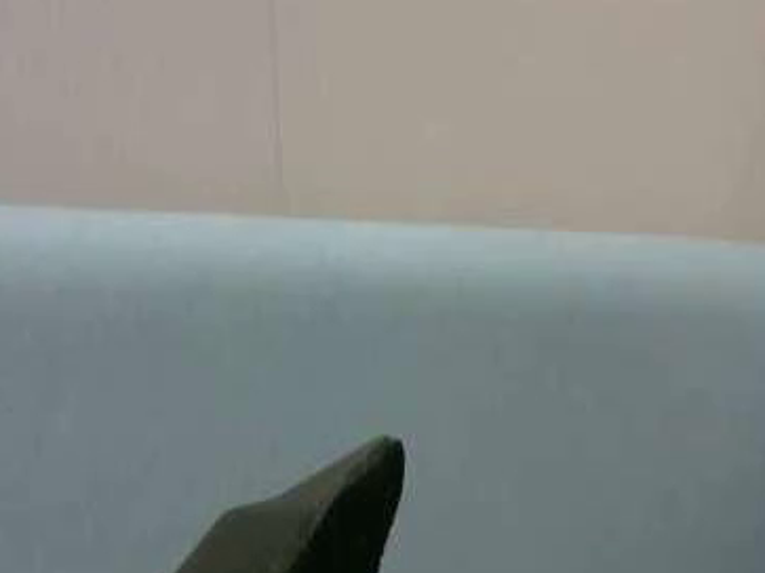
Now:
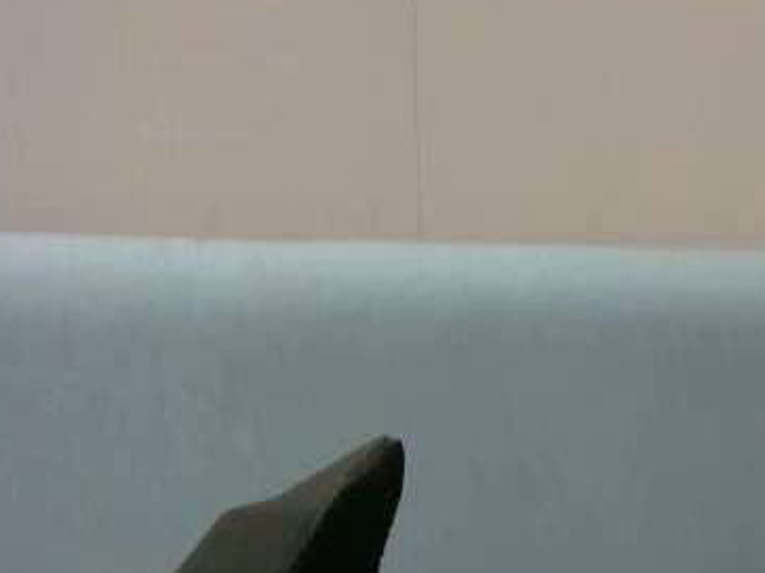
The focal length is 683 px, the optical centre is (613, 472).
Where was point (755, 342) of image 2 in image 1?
[614, 328]
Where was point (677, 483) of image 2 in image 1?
[536, 469]
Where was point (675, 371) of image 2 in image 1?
[532, 357]
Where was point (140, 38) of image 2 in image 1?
out of view
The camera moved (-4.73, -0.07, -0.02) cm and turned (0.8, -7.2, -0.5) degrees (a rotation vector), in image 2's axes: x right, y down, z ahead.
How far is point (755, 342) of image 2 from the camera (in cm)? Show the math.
Same point in image 1: (614, 328)
Lens distortion: small, but non-square pixels can throw off triangulation
Depth ≈ 59.8 cm
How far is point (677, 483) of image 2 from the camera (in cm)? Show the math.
Same point in image 1: (536, 469)
Lens distortion: small
Without the rotation = (536, 469) rotated by (-0.8, 7.2, 0.5) degrees = (622, 478)
Disparity in x = 622 - 677 = -55 px
Pixels from centre = 622 - 613 = 9 px
Depth = (focal length × move right - pixels from centre × move ahead) / disparity = (683 × (-4.73) - 9 × (-0.02)) / (-55) = (-3230.59 - (-0.18)) / (-55) = -3230.41 / (-55) = 58.7 cm
